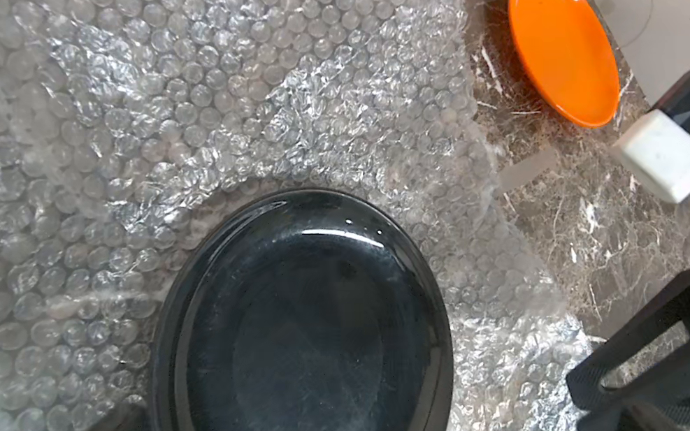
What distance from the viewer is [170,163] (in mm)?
225

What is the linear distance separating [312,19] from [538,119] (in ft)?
0.699

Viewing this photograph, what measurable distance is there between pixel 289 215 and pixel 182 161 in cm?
5.6

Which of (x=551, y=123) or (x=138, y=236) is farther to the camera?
(x=551, y=123)

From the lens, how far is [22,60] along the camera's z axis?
0.203 m

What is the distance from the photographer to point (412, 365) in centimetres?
25.6

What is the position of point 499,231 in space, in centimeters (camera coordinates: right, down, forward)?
(11.0, 1.0, 32.6)

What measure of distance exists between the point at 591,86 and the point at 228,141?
34.5cm

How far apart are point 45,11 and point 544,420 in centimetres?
35.0

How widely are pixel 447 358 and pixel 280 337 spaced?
9.1 cm

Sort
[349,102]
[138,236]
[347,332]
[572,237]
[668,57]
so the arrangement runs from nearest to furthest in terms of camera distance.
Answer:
1. [138,236]
2. [347,332]
3. [349,102]
4. [572,237]
5. [668,57]

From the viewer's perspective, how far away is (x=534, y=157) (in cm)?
36.6

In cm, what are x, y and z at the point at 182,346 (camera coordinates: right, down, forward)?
(-6.5, 4.9, 20.4)

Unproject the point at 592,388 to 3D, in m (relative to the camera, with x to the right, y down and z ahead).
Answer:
(0.119, 0.076, 0.224)

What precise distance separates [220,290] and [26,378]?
0.072 meters

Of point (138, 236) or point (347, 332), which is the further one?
point (347, 332)

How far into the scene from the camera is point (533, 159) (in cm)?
36.6

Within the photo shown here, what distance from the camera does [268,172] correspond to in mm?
248

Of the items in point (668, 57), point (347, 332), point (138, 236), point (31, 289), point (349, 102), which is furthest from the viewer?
point (668, 57)

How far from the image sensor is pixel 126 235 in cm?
21.0

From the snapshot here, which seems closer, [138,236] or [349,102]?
[138,236]

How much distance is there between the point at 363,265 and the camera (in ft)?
0.839

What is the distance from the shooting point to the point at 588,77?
0.415 meters
